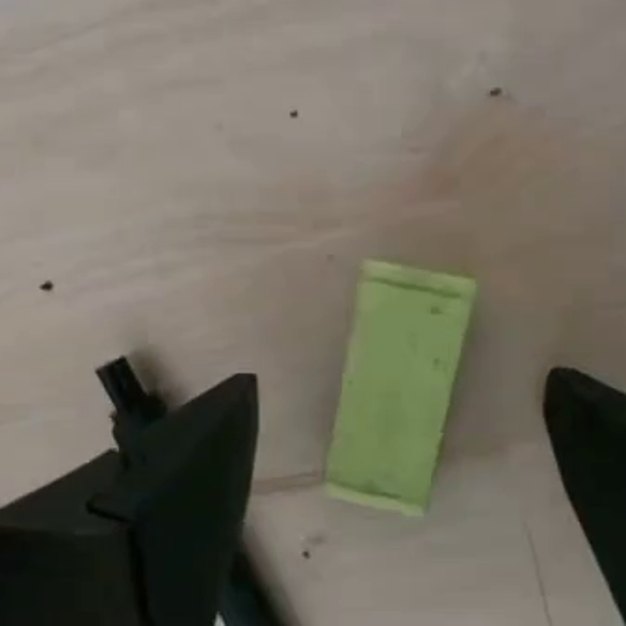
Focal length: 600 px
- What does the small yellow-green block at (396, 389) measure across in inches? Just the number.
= 0.8
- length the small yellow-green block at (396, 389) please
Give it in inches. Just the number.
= 1.8
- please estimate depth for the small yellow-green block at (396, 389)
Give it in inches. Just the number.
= 4.4
